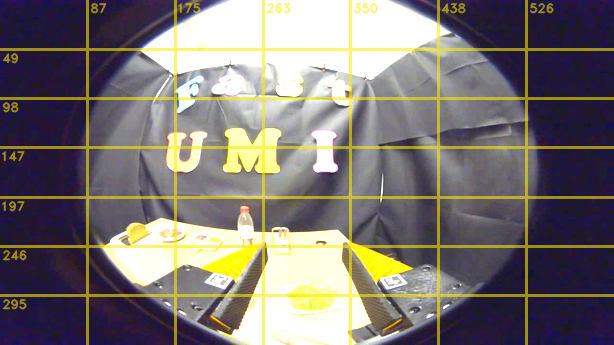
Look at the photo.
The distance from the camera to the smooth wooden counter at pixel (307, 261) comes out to 50.3 cm.
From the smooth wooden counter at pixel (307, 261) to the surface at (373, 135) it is 100.6 cm.
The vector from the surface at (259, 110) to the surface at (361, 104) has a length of 77.1 cm.
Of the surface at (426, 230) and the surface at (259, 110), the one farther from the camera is the surface at (259, 110).
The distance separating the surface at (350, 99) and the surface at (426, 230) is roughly 116.2 cm.
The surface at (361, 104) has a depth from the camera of 104.9 cm.
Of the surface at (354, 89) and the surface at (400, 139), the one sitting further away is the surface at (354, 89).
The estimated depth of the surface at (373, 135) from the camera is 103.8 cm.
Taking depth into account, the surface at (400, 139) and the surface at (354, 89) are 62.7 cm apart.
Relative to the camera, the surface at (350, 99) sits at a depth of 105.0 cm.
